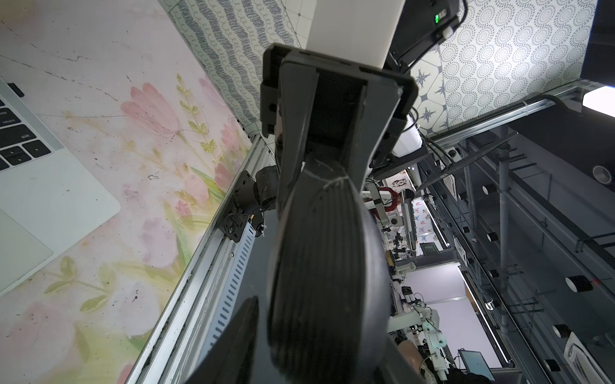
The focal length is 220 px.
- How big is the gap between the gripper tips and the laptop near [56, 203], in m?
- 0.323 m
